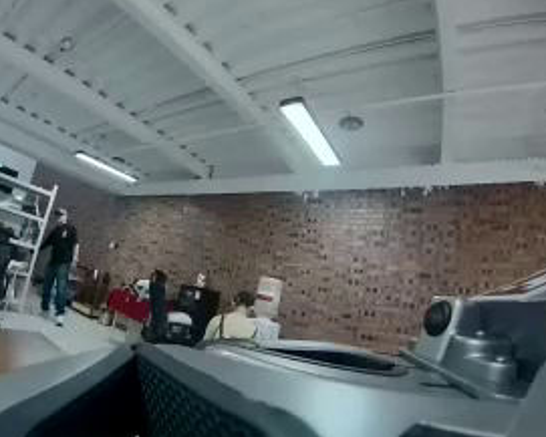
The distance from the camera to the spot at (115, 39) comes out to 2.11 m.
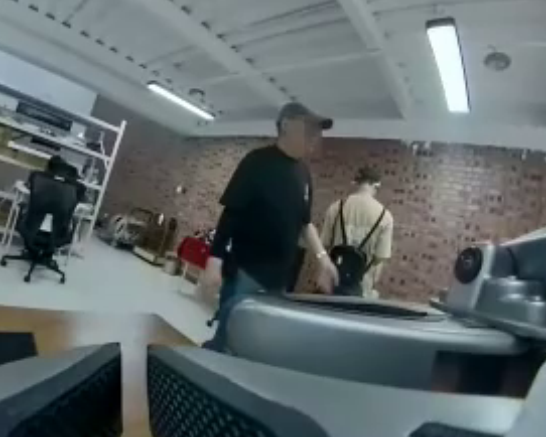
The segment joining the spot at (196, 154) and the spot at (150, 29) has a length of 2.56 m.
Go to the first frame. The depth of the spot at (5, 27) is 1.69 m.
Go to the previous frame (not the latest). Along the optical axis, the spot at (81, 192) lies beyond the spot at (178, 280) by 1.75 m.
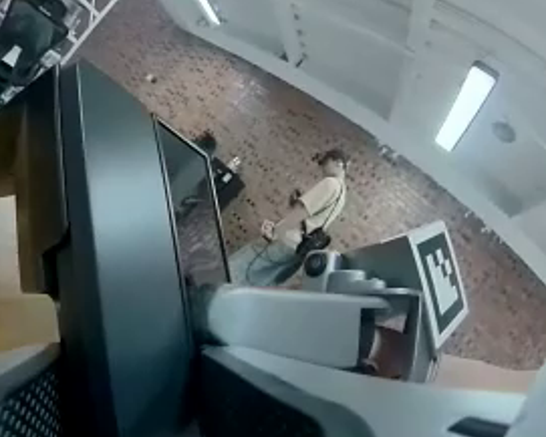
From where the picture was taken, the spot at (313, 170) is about 3.75 m away.
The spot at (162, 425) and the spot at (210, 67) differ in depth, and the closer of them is the spot at (162, 425).
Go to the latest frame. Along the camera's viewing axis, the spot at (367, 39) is 2.99 m out.
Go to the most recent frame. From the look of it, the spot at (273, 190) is 3.77 m from the camera.
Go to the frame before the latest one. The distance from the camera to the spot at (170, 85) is 4.30 m.
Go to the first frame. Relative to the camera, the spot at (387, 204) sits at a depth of 3.66 m.
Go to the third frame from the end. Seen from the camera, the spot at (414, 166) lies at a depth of 3.67 m.
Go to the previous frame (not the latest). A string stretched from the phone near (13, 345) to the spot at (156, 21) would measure 3.43 m.
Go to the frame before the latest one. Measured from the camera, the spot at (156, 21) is 2.69 m away.
